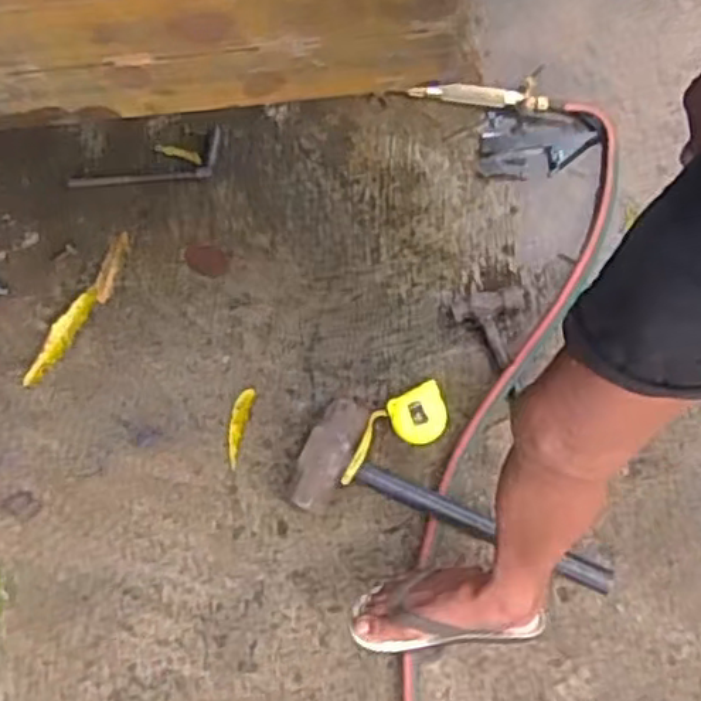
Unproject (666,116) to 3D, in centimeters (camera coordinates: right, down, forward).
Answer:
(48.2, -35.7, 128.8)

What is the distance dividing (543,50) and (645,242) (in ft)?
2.776

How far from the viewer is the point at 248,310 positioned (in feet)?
4.225

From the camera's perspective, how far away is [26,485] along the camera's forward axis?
1253mm

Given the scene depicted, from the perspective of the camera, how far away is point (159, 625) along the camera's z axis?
119.9 cm

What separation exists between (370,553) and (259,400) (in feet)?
0.867

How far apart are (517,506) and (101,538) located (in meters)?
0.638

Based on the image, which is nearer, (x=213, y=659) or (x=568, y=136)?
(x=213, y=659)

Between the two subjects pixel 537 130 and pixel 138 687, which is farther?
pixel 537 130

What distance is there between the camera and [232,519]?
4.028 ft

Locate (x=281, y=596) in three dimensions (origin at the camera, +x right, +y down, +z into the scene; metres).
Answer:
(-0.093, 0.330, 1.197)

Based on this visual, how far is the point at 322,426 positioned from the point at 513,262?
1.247ft

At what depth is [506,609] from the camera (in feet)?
3.351

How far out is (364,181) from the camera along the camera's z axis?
132.3 centimetres

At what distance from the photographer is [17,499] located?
1248 millimetres

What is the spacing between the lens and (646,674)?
1.135m

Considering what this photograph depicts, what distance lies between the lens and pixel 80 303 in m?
1.293

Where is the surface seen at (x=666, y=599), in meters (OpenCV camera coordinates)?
(0.417, 0.328, 1.159)

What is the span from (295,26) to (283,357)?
0.675 m

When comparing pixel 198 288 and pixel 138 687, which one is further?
pixel 198 288

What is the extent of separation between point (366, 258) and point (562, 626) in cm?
58.0
